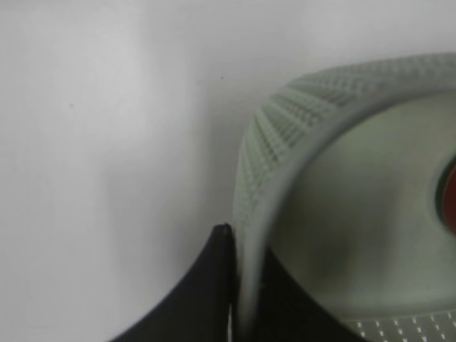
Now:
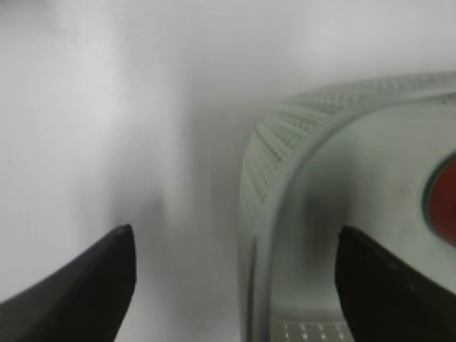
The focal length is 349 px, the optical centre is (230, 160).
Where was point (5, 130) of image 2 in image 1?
[68, 78]
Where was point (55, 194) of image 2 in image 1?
[112, 137]
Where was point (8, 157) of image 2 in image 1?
[71, 104]
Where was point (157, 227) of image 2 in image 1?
[202, 168]
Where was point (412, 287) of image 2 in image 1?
on the gripper
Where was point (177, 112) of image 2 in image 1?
[218, 58]
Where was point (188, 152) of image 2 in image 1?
[228, 96]
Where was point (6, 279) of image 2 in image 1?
[68, 218]
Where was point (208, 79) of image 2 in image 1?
[246, 26]
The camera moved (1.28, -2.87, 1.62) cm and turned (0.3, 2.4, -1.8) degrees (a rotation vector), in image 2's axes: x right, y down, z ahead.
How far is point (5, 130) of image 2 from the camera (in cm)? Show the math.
Same point in image 1: (68, 78)
Lens distortion: small
Corrected for the turn = (68, 78) rotated by (-0.3, -2.4, 1.8) degrees = (53, 73)
Shift in y = 73 - 130 = -57 px
Pixels from centre = 73 - 160 = -87 px
Depth = (focal length * move down - pixels from centre * move ahead) / shift = (349 * (-2.87) - (-87) * 1.62) / (-57) = (-1001.63 - (-140.94)) / (-57) = -860.69 / (-57) = 15.1 cm
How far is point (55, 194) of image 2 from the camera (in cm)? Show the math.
Same point in image 1: (112, 137)
Lens distortion: small
Corrected for the turn = (112, 137) rotated by (-0.3, -2.4, 1.8) degrees = (96, 135)
Shift in y = 135 - 194 = -59 px
Pixels from centre = 135 - 160 = -25 px
Depth = (focal length * move down - pixels from centre * move ahead) / shift = (349 * (-2.87) - (-25) * 1.62) / (-59) = (-1001.63 - (-40.5)) / (-59) = -961.13 / (-59) = 16.3 cm
